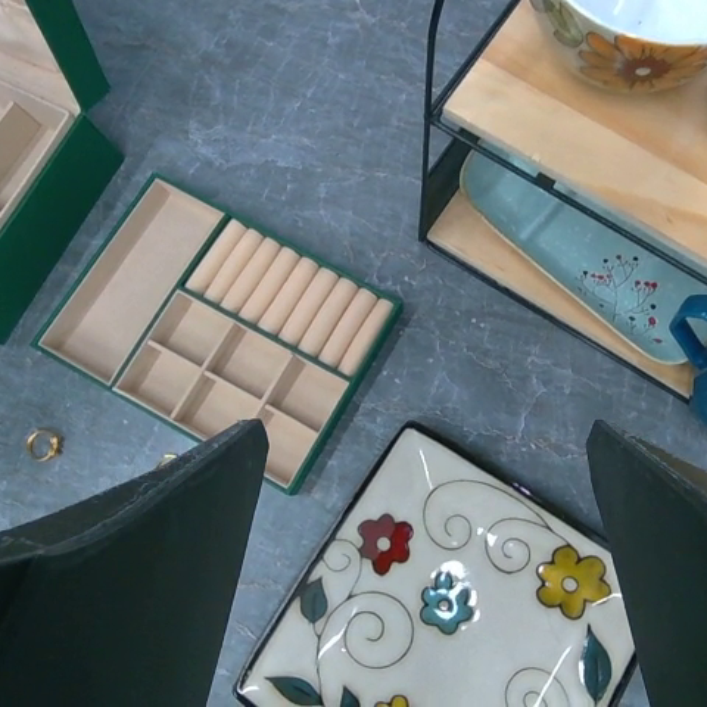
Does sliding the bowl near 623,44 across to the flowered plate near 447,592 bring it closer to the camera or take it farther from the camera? farther
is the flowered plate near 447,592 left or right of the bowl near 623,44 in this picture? left
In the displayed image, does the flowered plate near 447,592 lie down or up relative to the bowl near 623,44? down
